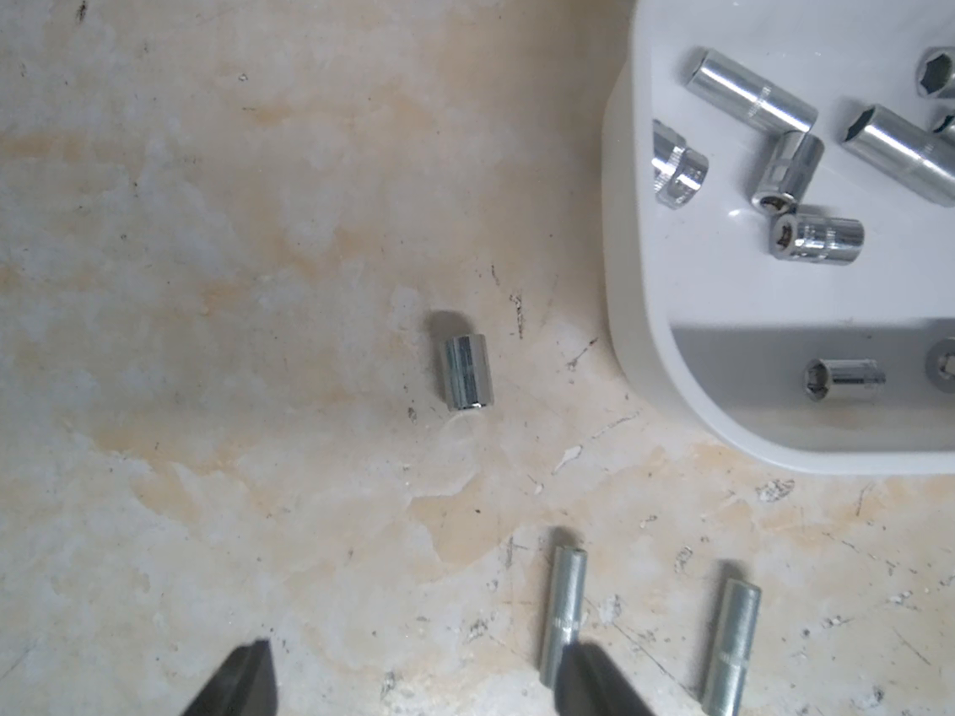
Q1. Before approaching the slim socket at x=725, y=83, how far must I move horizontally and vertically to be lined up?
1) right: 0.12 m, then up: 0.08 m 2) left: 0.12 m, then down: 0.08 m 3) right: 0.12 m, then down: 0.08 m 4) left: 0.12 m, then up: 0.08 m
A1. 1)

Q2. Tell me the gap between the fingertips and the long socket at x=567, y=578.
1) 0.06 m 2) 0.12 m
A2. 2)

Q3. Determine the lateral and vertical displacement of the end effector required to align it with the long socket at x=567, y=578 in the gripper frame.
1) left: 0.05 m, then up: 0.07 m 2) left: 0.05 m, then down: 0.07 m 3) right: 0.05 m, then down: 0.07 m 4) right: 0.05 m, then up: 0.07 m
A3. 3)

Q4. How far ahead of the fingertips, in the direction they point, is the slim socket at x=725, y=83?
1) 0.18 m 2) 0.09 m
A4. 1)

